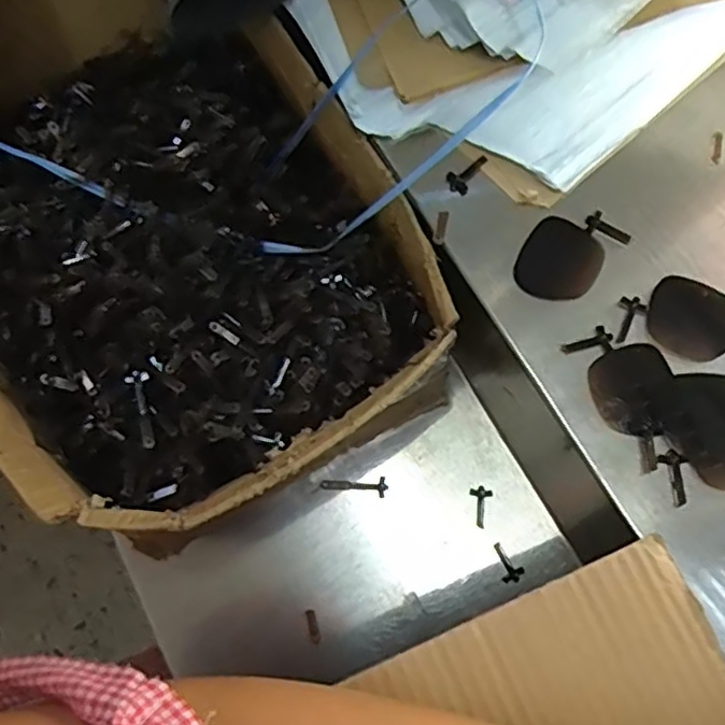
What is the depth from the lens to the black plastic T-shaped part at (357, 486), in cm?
52.7
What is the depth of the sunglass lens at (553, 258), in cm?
42.7
